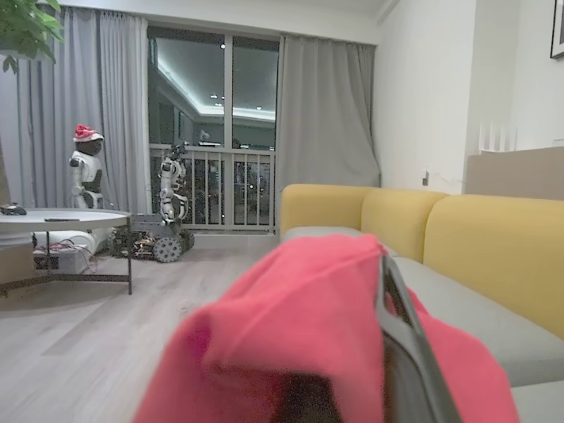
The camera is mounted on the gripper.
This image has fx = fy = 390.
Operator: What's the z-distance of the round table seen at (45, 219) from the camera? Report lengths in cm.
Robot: 227.9 cm.
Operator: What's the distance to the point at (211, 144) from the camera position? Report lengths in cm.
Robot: 405.5 cm.
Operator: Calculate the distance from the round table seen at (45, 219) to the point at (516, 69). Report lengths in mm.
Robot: 2599 mm.
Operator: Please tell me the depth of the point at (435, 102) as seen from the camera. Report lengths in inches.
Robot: 95.3 in.
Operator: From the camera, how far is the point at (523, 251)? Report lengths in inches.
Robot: 42.0 in.
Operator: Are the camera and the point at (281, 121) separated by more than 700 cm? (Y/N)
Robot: N.
